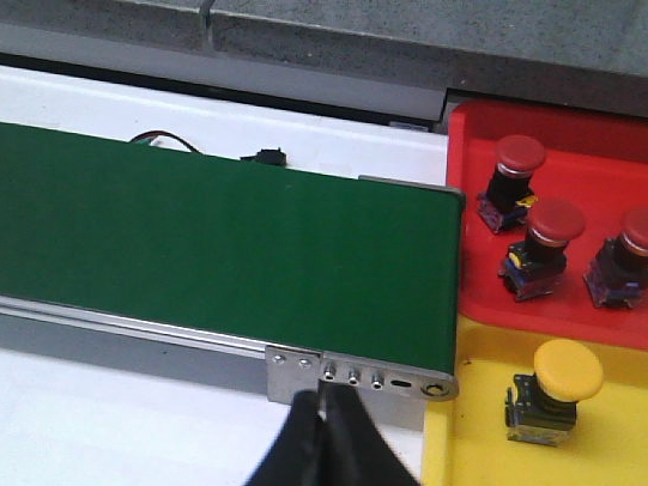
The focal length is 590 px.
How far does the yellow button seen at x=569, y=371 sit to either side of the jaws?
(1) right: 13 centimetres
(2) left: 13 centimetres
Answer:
(1) right: 13 centimetres
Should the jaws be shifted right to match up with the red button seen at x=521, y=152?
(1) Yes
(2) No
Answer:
(1) Yes
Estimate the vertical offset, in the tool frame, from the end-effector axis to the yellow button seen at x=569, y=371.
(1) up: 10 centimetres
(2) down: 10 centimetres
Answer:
(2) down: 10 centimetres
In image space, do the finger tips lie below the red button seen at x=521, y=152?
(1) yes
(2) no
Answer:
(1) yes
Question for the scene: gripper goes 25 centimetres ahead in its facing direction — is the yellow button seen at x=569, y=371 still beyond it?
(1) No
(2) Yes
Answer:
(1) No
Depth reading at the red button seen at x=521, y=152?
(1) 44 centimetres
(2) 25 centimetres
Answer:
(1) 44 centimetres
